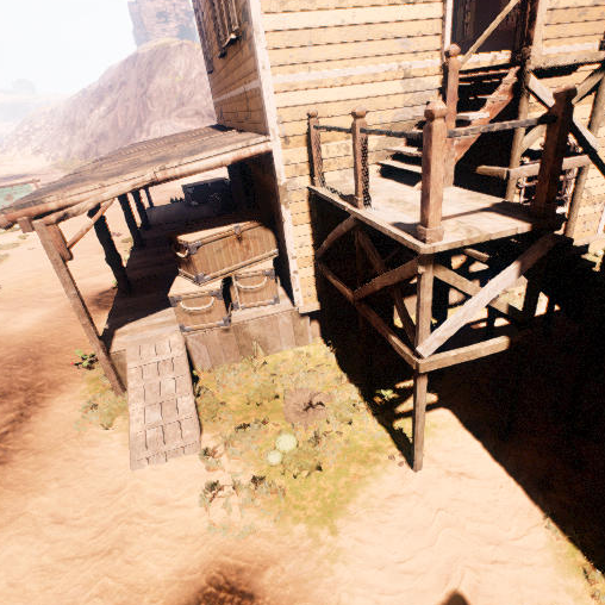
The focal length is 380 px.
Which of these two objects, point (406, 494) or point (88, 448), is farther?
point (88, 448)

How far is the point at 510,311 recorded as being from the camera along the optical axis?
173 inches

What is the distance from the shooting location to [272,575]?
4253 mm

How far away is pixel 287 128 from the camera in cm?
659

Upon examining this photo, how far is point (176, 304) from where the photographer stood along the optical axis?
7361mm

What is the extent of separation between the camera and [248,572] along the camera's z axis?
14.2ft

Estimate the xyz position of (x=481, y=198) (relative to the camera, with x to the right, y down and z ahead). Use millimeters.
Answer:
(2306, -1322, 4891)

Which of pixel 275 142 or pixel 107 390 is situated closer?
pixel 275 142

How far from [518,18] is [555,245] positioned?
17.3 ft

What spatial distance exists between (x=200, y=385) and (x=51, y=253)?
11.2 ft

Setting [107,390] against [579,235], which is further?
[579,235]

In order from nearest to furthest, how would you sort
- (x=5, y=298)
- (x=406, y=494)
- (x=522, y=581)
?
1. (x=522, y=581)
2. (x=406, y=494)
3. (x=5, y=298)

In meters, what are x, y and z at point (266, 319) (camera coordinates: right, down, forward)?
(-0.74, 0.38, 7.92)

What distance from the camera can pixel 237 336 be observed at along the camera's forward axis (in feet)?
25.9

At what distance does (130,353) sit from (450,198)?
6.17 m

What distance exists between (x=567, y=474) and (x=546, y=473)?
0.26 m

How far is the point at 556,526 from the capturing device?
14.0 ft

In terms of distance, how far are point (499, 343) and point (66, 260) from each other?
258 inches

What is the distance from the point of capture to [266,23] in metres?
5.94

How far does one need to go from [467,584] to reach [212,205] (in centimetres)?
1608

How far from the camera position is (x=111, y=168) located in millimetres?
8465

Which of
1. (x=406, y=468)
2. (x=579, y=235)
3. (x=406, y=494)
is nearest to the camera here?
(x=406, y=494)

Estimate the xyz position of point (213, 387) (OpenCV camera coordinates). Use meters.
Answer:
(-1.74, 1.70, 7.52)
